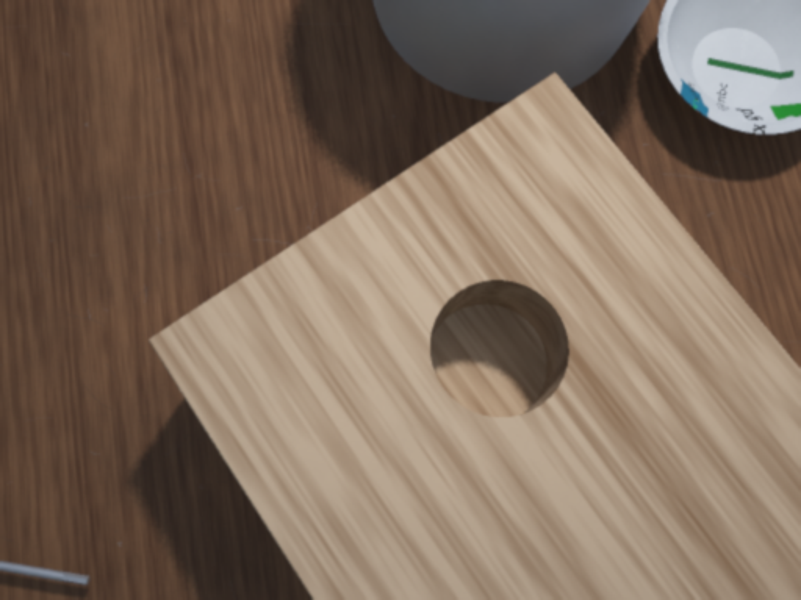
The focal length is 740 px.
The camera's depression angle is 77°.
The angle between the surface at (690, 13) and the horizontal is 46°.
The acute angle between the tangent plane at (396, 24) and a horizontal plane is 86°.
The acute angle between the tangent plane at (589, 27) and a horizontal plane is 88°.
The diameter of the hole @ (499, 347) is 5 centimeters.
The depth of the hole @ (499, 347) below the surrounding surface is 4 centimeters.
